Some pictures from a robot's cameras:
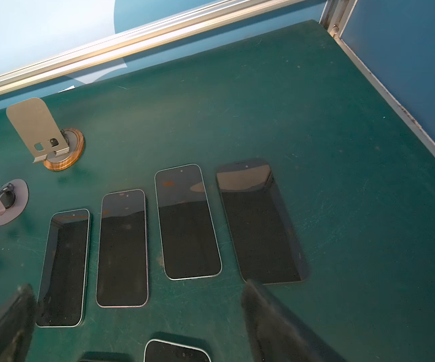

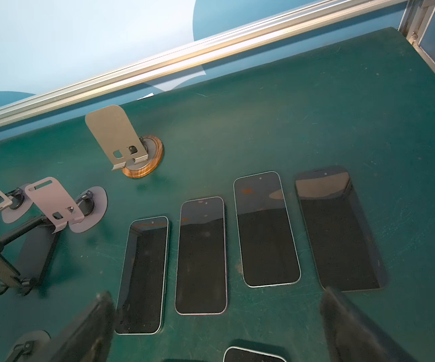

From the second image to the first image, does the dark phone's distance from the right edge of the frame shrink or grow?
Grow.
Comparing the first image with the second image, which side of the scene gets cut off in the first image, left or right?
Left.
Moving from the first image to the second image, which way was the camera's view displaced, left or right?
Left.
